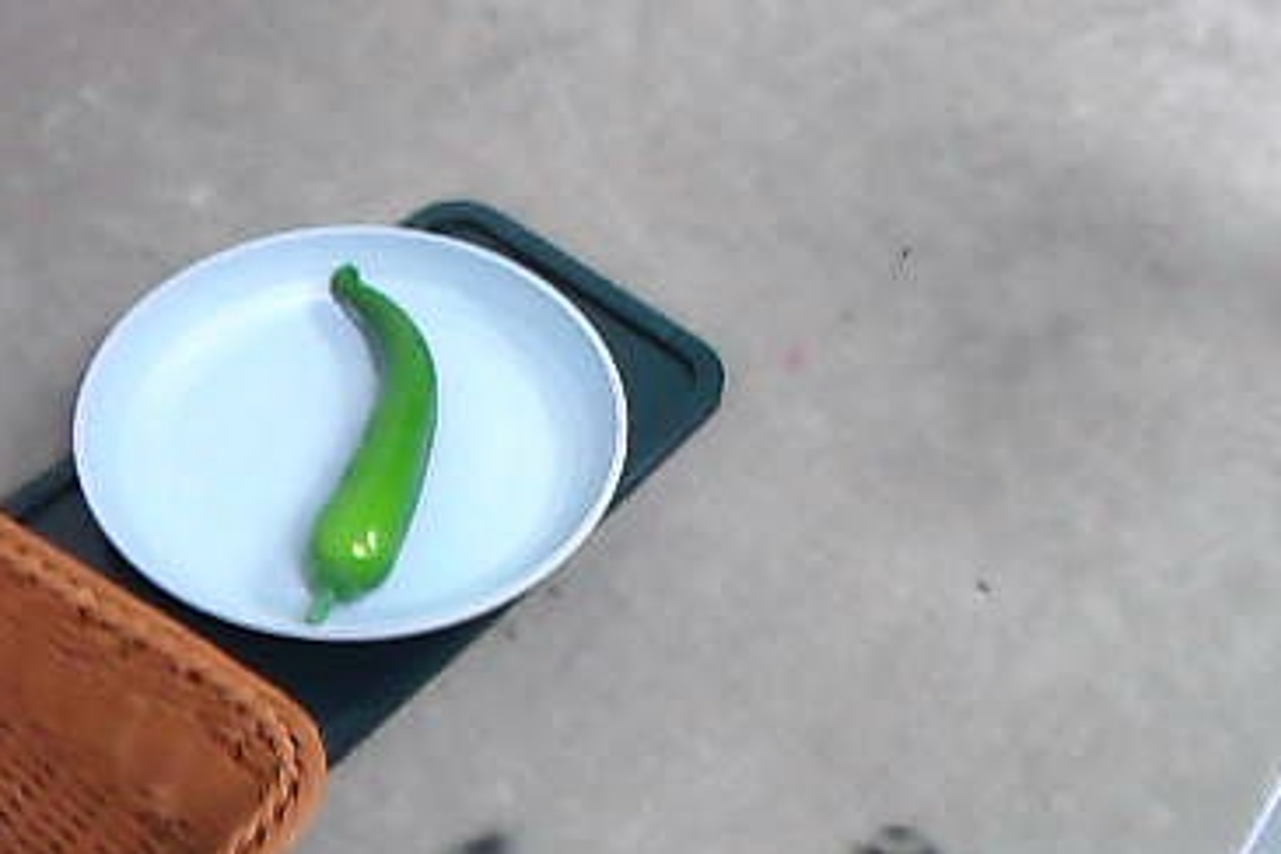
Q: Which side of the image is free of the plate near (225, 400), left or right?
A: right
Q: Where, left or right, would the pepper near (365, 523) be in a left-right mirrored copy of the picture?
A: right
